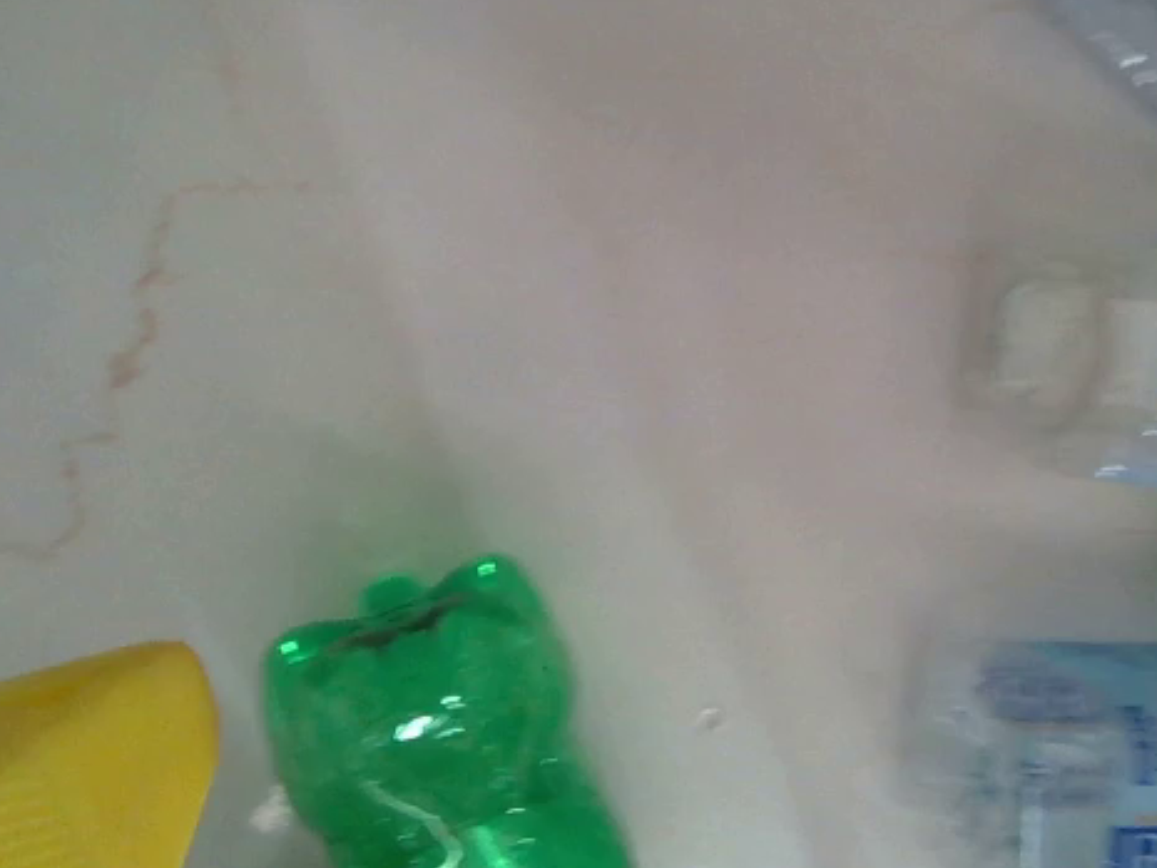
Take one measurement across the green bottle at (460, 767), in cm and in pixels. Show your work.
True size ≈ 5.1 cm
Endpoints: (302, 816), (568, 735)
Size in pixels = √((568 - 302)² + (816 - 735)²) = 278 px
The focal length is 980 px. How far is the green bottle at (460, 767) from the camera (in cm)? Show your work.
Depth = focal length × true size / size in pixels = 980 × 5.1 / 278 = 18.0 cm
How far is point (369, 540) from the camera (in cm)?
23.1
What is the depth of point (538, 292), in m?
0.243
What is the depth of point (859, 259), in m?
0.261
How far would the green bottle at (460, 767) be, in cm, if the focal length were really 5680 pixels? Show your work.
Depth = focal length × true size / size in pixels = 5680 × 5.1 / 278 = 104.2 cm
